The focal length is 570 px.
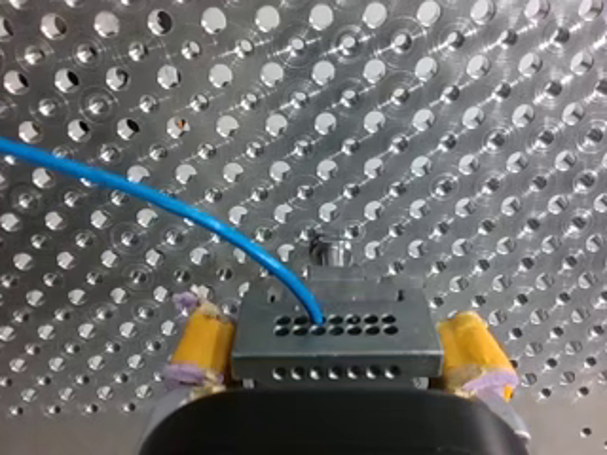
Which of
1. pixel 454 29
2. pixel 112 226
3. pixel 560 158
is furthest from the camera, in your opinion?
pixel 112 226

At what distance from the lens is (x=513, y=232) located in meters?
0.254

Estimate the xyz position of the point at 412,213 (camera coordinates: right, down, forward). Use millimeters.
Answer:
(48, -6, 251)

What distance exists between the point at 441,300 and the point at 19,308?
0.202 meters

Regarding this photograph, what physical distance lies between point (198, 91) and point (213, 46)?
0.062ft

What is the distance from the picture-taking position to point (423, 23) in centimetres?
21.6

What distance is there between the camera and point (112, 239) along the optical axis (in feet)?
0.858

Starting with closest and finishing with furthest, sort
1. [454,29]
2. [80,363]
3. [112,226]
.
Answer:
[454,29], [112,226], [80,363]

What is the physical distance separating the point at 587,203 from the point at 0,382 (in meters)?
0.301

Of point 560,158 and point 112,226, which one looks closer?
point 560,158

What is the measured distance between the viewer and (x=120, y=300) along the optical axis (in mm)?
277

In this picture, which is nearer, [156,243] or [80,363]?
[156,243]

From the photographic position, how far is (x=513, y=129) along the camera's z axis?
23.3 cm

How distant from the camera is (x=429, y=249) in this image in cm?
25.9

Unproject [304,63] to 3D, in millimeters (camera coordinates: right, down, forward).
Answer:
(0, -64, 224)

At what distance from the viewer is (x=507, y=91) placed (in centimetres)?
22.8

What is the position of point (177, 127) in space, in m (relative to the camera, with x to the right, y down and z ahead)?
(-0.051, -0.040, 0.237)

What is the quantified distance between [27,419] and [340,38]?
0.257 meters

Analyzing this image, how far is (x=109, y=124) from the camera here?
0.238 metres

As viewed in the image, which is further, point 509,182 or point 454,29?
point 509,182

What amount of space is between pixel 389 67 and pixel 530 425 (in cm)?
21.1

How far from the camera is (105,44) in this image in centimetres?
22.4

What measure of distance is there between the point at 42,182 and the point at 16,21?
0.066 metres
